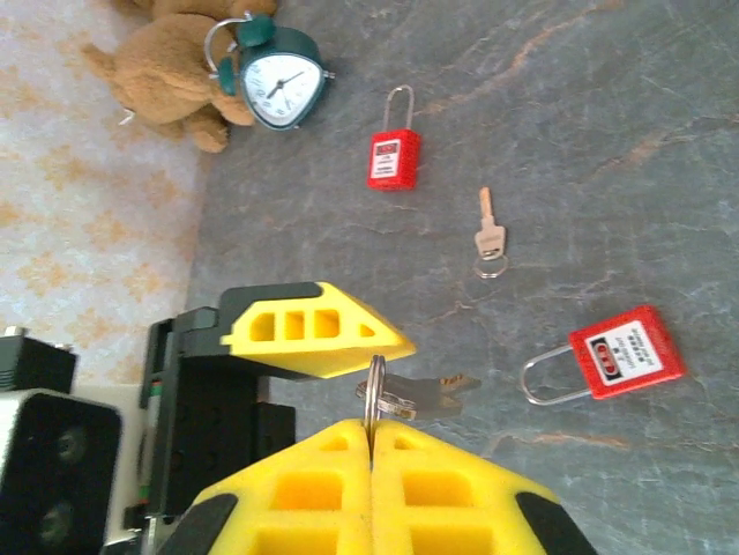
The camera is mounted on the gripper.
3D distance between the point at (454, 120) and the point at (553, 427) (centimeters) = 23
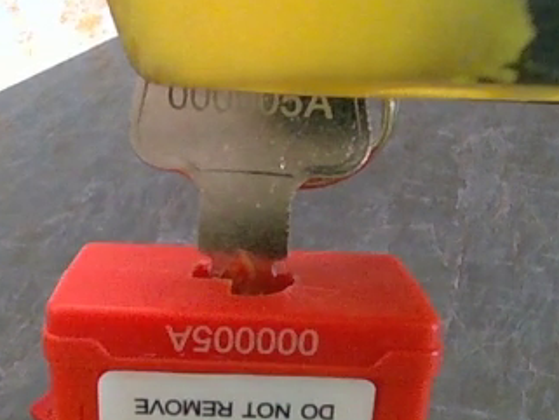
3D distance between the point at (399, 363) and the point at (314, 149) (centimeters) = 2
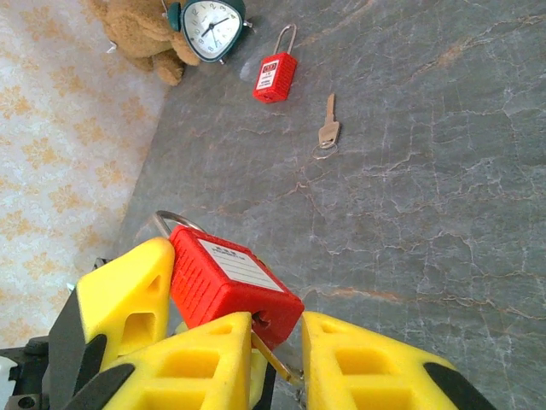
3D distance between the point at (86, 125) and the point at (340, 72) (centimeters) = 54
